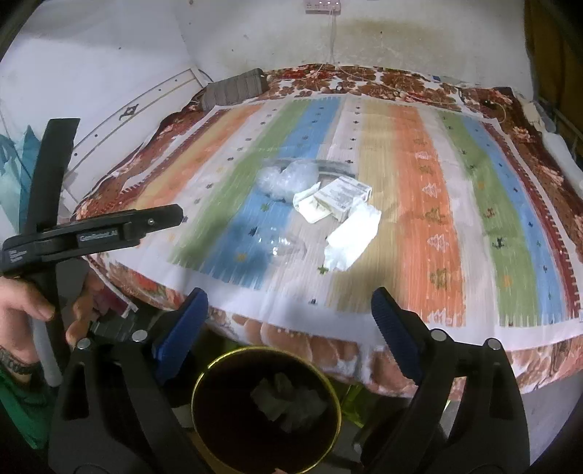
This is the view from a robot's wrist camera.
Please tell me the depth of the surface at [221, 246] as seen from the camera. Use mm. Tell me briefly. Roughly 408 mm.
is the surface at [144, 256] more distant from the lens than the surface at [412, 303]
Answer yes or no. Yes.
distance from camera to the surface at [313, 267]? Use mm. Tell me briefly. It's about 340 mm away.
